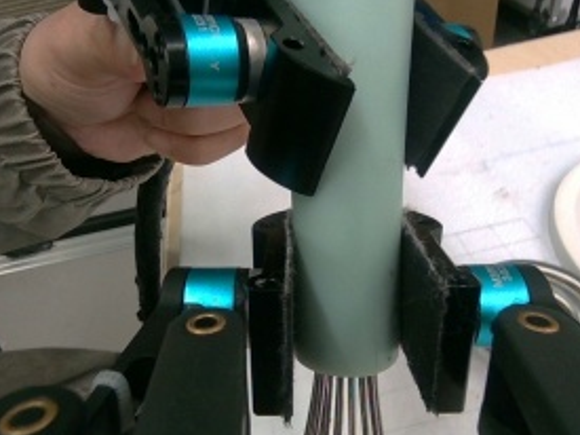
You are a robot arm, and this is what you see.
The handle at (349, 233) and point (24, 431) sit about 5.8 centimeters from each other.
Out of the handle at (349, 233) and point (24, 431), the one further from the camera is the handle at (349, 233).
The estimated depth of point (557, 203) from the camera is 29.9 centimeters.
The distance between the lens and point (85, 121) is 18.8 centimeters.
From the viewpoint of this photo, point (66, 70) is 16.6 centimeters away.
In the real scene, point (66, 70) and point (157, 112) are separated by 3.4 centimeters, point to point.
